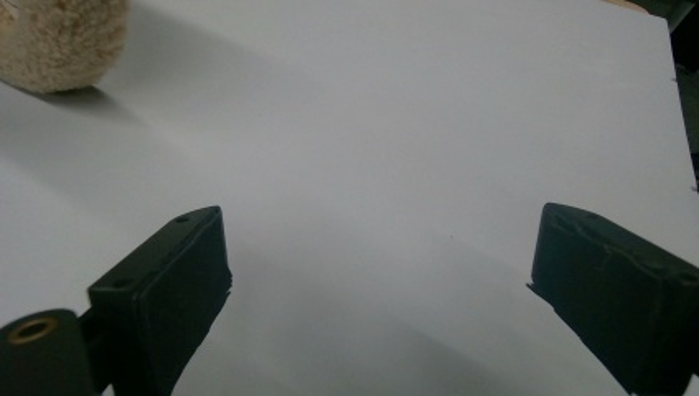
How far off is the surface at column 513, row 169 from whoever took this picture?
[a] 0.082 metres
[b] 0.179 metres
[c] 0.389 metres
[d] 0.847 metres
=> b
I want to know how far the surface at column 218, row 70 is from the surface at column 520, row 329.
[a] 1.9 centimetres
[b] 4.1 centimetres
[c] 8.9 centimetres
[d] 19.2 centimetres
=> d
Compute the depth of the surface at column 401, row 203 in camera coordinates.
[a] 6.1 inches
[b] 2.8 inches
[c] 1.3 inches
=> a
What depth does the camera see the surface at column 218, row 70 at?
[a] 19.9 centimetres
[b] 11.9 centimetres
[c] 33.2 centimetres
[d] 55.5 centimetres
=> a
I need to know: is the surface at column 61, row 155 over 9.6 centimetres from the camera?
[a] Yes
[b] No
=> a
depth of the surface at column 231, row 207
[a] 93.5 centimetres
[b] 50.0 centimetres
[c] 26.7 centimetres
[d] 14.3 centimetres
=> d
